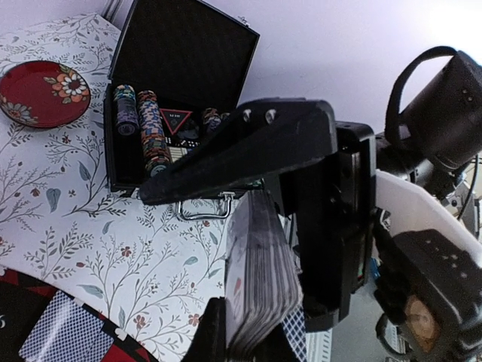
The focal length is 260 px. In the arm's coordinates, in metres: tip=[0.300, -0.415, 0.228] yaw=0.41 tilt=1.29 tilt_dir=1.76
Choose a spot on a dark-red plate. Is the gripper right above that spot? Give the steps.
Dark-red plate: pixel (44, 94)
Going straight down, the gripper lands at: (239, 307)
Gap right in the picture ≈ -0.226 m
Gap up in the picture ≈ 0.276 m
Picture right, in the arm's axes = (cos(yaw), sin(yaw)) = (cos(0.41), sin(0.41)) = (0.917, 0.399)
Picture up, in the arm's axes = (-sin(yaw), cos(yaw)) = (-0.399, 0.917)
Move = gap right × picture right + gap up × picture up = -0.226 × (0.917, 0.399) + 0.276 × (-0.399, 0.917) = (-0.317, 0.163) m
Goal = tip + move = (0.300, -0.415) + (-0.317, 0.163) = (-0.017, -0.252) m
Length of the move = √((-0.317)² + 0.163²) = 0.356 m
Lined up (within 0.02 m)? 0.356 ≥ 0.02, so no
